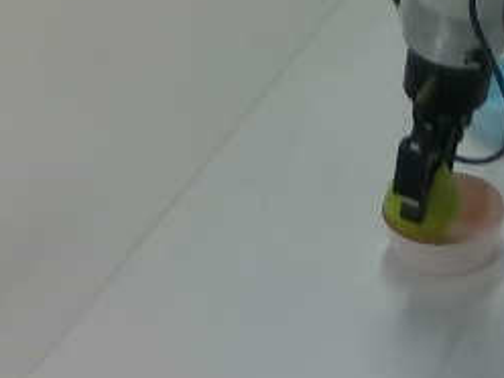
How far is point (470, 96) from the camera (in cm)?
102.6
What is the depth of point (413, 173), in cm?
104.4
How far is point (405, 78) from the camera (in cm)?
104.4
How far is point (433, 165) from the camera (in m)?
1.072
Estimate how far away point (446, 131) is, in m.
1.065
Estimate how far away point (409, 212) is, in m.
1.103
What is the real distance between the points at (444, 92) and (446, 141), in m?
0.060
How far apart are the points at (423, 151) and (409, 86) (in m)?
0.057
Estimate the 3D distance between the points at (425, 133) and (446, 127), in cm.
2.5
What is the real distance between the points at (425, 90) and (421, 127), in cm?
3.8
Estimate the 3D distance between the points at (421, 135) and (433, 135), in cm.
1.0
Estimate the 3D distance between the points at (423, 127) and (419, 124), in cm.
0.5
